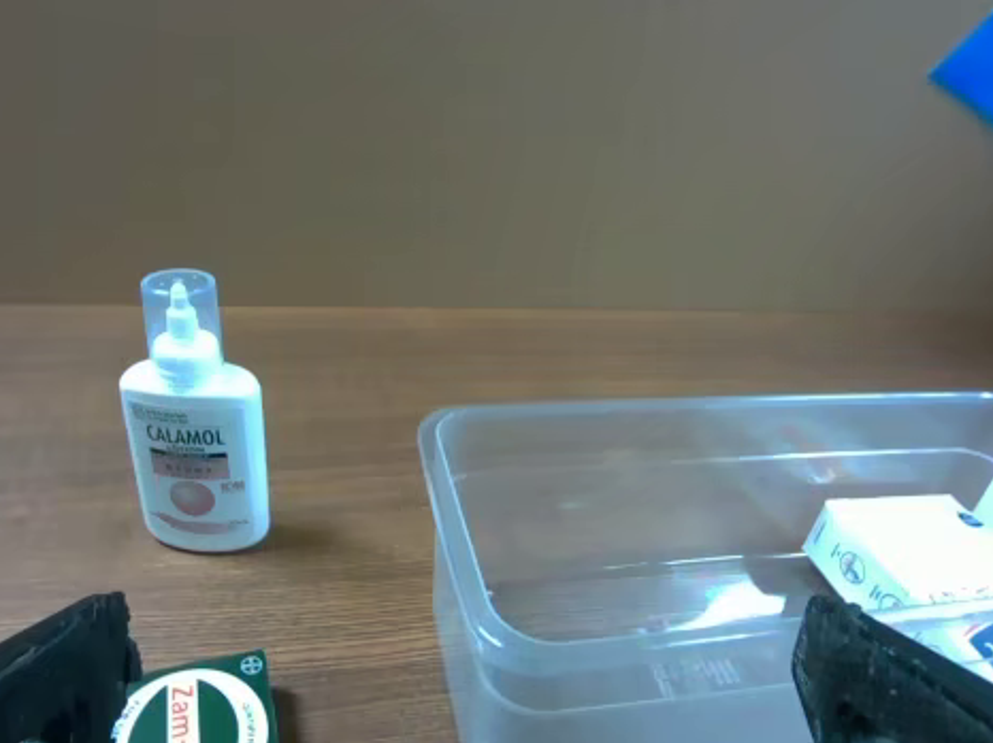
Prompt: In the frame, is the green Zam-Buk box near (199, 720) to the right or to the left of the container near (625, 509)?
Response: left

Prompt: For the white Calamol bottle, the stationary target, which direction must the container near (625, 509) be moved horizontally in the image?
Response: left

